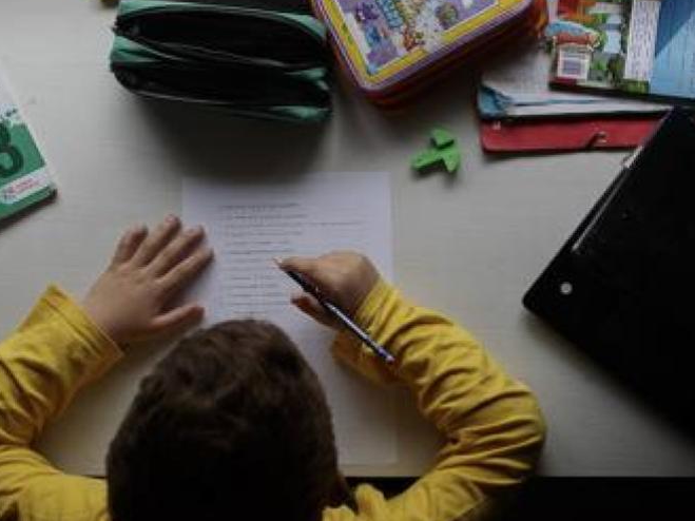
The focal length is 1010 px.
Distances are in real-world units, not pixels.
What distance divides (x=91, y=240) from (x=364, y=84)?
30 cm

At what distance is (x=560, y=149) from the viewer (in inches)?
38.8

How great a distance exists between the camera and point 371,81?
3.12 feet

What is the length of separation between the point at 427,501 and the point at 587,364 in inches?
8.2

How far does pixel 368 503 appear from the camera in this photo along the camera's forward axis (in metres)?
0.89

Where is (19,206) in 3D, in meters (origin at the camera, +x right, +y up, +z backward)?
(-0.32, 0.05, -0.97)

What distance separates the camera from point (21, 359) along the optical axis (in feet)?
2.95

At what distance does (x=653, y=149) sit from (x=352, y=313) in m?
0.32

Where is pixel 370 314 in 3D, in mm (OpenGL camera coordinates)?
(21, -49, -909)

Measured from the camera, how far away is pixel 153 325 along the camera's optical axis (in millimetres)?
926

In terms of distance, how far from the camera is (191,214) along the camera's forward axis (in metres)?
0.97

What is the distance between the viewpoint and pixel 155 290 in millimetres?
927

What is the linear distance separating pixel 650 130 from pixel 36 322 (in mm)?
613

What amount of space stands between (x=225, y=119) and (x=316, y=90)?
0.10 meters

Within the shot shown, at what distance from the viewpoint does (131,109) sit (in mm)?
997

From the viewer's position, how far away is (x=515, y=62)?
99cm

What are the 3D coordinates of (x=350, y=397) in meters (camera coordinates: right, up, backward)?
(0.00, -0.13, -0.94)

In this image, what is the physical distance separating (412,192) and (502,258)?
0.35 ft
